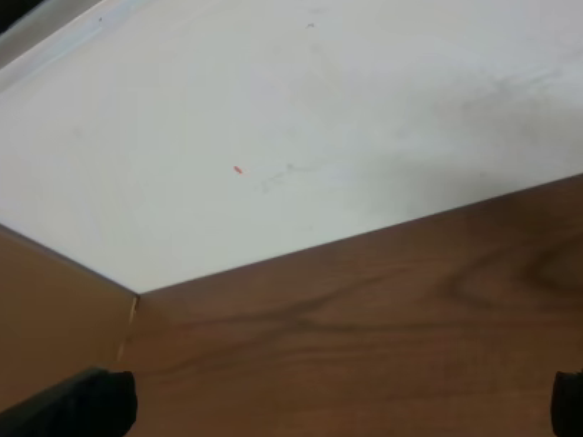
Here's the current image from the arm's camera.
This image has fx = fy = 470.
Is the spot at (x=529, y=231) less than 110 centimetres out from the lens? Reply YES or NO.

YES

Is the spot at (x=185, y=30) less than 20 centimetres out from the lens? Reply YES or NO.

NO

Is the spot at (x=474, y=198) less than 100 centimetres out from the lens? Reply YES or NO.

YES

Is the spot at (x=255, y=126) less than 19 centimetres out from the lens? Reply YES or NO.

NO

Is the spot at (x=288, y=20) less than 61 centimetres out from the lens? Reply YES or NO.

YES

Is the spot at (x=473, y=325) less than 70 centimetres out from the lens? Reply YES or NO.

YES

